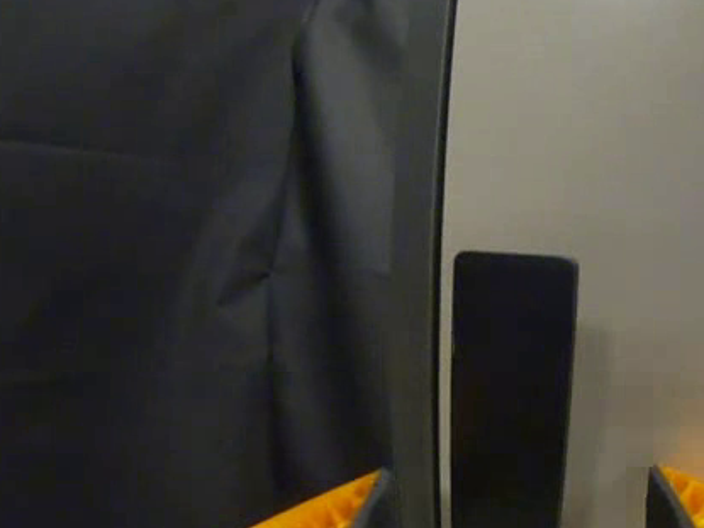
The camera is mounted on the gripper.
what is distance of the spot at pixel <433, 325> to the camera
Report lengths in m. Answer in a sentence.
Measured from the camera, the spot at pixel <433, 325> is 0.171 m away.

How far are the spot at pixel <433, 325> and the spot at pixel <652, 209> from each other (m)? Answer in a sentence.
In the real scene, the spot at pixel <433, 325> and the spot at pixel <652, 209> are separated by 0.079 m, point to point.

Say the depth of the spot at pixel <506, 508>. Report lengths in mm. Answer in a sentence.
The camera is separated from the spot at pixel <506, 508> by 138 mm.

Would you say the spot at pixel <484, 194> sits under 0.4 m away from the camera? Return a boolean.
True

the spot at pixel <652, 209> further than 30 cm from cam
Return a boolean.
False

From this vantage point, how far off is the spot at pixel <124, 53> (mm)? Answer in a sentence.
In camera coordinates, the spot at pixel <124, 53> has a depth of 589 mm.

